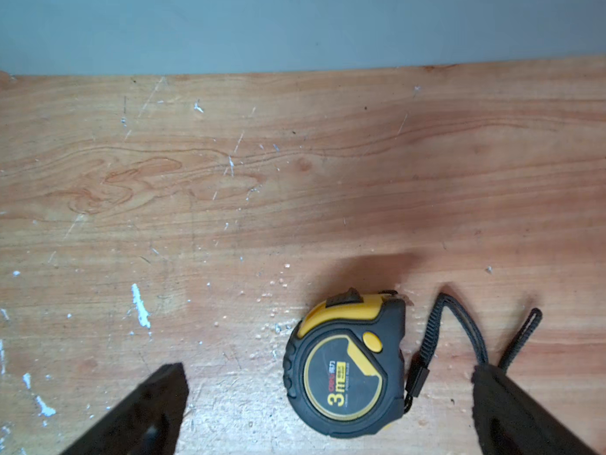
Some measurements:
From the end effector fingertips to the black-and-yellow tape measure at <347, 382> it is 5.5 cm.
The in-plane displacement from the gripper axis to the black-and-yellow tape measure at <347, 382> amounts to 0.6 cm right and 4.4 cm down.
